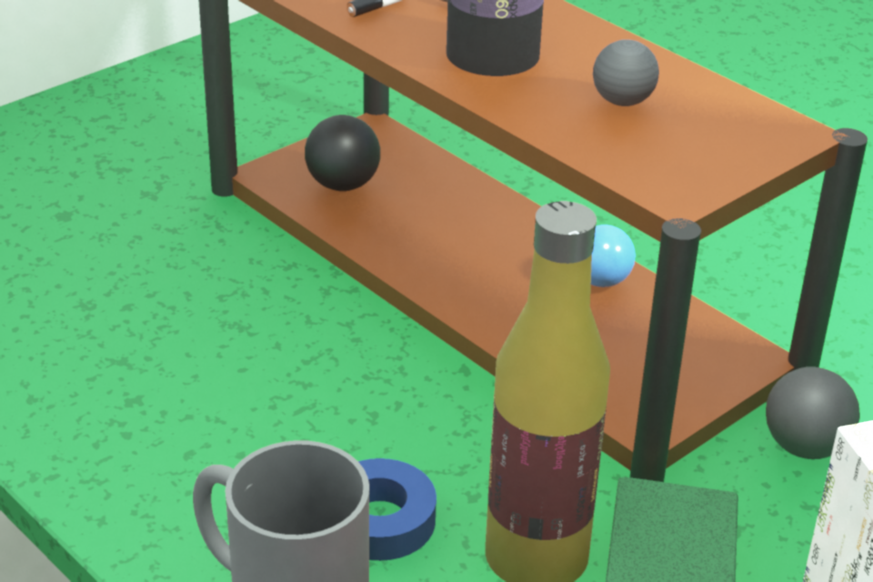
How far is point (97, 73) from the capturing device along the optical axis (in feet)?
4.485

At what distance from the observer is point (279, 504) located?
0.850 m

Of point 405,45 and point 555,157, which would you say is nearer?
point 555,157

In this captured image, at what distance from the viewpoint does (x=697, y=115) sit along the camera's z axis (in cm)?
96.0

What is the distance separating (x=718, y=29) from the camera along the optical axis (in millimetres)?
1464

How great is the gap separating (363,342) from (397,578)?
21.8cm

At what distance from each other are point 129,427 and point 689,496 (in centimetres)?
34.9

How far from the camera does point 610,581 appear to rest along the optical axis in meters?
0.859

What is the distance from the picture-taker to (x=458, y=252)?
1.135 meters

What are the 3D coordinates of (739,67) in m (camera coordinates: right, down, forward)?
(0.267, -0.197, 1.404)

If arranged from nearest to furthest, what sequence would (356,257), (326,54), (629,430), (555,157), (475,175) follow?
1. (555,157)
2. (629,430)
3. (356,257)
4. (475,175)
5. (326,54)

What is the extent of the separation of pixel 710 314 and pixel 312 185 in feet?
1.044

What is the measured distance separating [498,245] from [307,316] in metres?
0.150

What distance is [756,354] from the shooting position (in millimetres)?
1048

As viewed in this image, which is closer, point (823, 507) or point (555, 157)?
point (823, 507)

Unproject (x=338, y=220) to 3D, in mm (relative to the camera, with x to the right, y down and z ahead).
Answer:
(-71, -51, 1164)

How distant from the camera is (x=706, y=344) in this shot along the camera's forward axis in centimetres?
105.5
